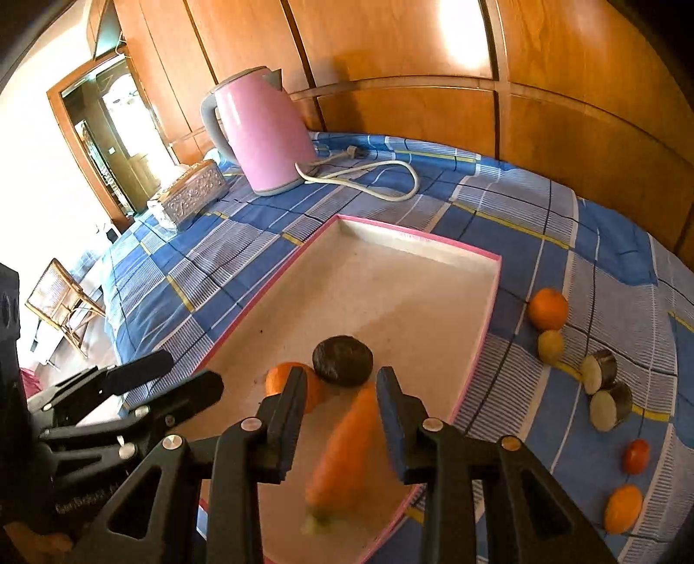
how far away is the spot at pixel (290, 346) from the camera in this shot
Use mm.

228 mm.

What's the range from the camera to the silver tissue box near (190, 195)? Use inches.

18.6 in.

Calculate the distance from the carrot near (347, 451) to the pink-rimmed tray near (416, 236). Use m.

0.203 m.

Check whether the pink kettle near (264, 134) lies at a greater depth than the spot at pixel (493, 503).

Yep.

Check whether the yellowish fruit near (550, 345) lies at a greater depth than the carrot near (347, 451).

Yep.

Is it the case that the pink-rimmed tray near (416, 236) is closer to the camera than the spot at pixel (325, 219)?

Yep.

